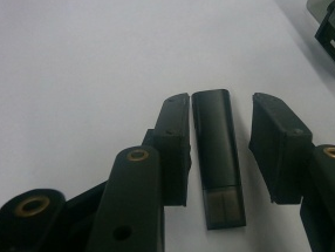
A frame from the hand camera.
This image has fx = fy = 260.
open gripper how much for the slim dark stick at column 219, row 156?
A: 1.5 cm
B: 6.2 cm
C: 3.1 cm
A
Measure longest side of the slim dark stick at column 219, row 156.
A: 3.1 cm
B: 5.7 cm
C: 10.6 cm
B
